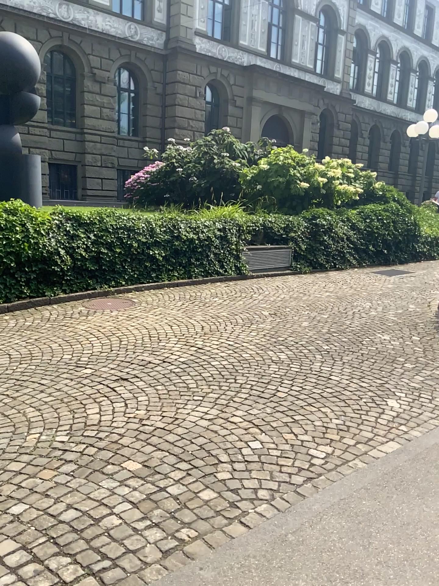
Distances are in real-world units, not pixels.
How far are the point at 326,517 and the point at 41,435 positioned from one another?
1.88 meters

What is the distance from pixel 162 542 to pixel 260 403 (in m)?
1.81

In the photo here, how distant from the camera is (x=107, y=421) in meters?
3.40

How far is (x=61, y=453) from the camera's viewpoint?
9.51 ft

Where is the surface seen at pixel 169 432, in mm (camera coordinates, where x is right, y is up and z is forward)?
(-325, -961, 3201)

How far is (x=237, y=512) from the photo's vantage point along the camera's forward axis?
2369mm

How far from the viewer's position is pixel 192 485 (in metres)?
2.58

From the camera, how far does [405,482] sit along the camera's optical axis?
274cm

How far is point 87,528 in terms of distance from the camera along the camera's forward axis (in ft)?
7.15

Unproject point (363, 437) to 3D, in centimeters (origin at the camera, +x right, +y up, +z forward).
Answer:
(99, -103, 333)

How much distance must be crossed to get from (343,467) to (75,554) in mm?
1600

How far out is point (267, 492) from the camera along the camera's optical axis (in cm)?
257

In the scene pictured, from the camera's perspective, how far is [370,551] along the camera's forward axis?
2125 millimetres

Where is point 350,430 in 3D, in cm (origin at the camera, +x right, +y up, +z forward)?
(92, -101, 341)

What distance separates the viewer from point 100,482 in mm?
2564
